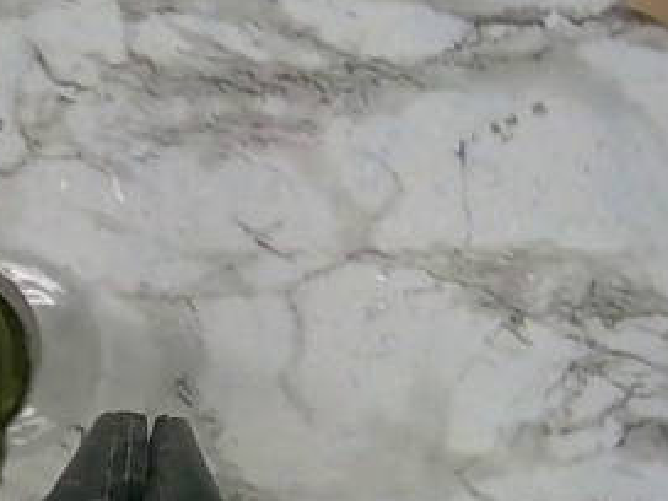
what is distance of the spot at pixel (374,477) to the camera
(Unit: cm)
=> 39.8
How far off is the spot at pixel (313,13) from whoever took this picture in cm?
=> 41.3
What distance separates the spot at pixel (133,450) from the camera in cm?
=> 12.4
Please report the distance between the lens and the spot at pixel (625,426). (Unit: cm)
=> 40.8
